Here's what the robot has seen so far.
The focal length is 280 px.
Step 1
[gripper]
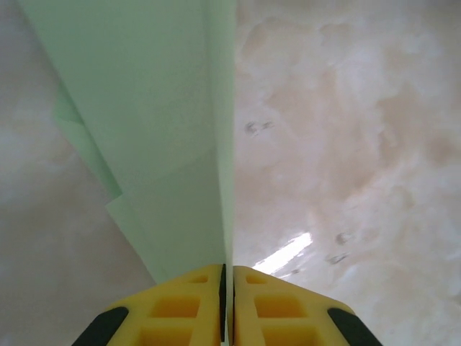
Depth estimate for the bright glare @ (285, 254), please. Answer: 13.3 centimetres.
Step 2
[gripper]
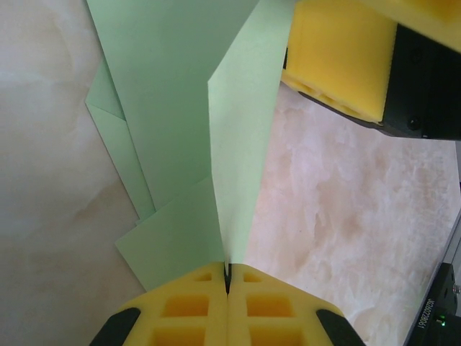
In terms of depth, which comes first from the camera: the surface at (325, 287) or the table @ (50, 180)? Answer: The table @ (50, 180).
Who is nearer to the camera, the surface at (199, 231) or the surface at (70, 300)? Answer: The surface at (70, 300).
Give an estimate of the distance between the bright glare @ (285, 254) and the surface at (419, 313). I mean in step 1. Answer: 9.1 centimetres.
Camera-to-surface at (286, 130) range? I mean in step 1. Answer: 13.7 centimetres.
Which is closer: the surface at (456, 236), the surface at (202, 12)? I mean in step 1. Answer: The surface at (202, 12).
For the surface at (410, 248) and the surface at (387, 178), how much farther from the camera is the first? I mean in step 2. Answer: 3.6 centimetres.
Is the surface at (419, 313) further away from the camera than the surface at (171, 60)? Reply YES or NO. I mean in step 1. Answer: YES.
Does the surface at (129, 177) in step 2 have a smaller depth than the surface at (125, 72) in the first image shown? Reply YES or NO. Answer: YES.
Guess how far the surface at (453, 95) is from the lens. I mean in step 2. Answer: 10.2 centimetres.
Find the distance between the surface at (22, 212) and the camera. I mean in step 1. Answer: 10.4 centimetres.
